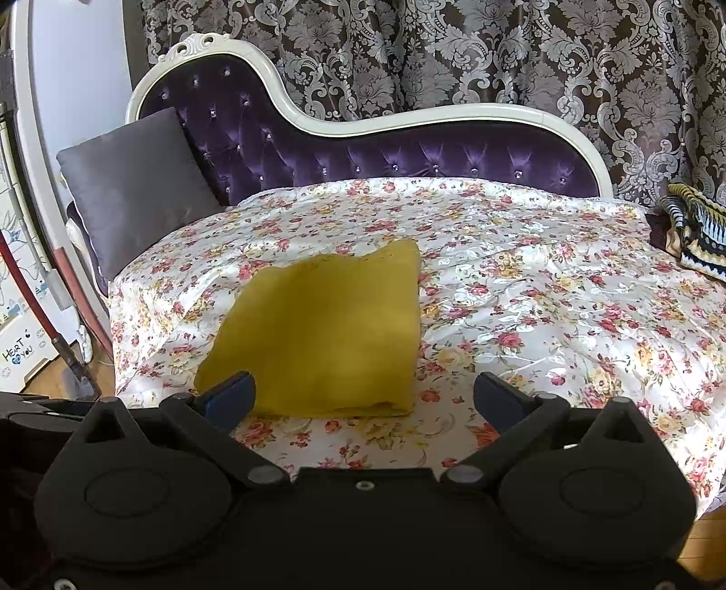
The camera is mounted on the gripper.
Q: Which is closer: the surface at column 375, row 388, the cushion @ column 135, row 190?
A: the surface at column 375, row 388
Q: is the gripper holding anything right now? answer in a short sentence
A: no, its jaws are open and empty.
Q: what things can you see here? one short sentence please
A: a bed with a floral cover, a grey pillow, a folded yellow cloth-like item, a patterned curtain, a striped knitted-looking fabric item and a black gripper.
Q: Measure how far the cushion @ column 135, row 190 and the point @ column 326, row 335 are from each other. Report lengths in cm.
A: 64.2cm
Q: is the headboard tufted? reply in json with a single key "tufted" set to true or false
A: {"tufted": true}
